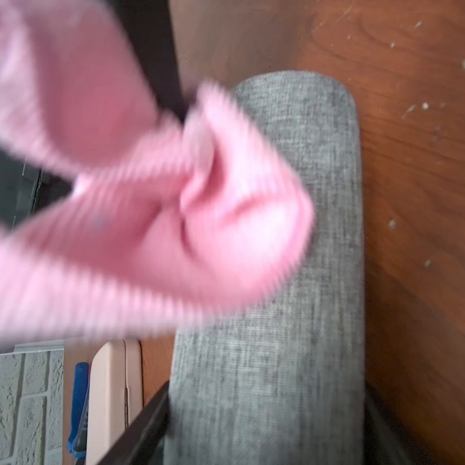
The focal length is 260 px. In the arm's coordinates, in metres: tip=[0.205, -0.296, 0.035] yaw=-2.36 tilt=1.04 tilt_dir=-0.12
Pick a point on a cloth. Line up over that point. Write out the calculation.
Cloth: pixel (267, 388)
Spot straight below the gripper: (268, 381)
Offset right in the image ≈ 0.016 m
Offset up in the image ≈ 0.003 m
Image right, in the arm's axes = (cos(yaw), sin(yaw)) = (cos(-2.36), sin(-2.36)) = (-0.710, -0.704)
Image up, in the arm's axes = (-sin(yaw), cos(yaw)) = (0.704, -0.710)
Move = offset right * image right + offset up * image up = 0.016 * (-0.710, -0.704) + 0.003 * (0.704, -0.710) = (-0.009, -0.013) m
Goal = tip + move = (0.205, -0.296) + (-0.009, -0.013) = (0.196, -0.309) m
Distance to move = sqrt((-0.009)^2 + (-0.013)^2) = 0.016 m
Lined up to begin with (within 0.02 m)? 0.016 < 0.02, so yes
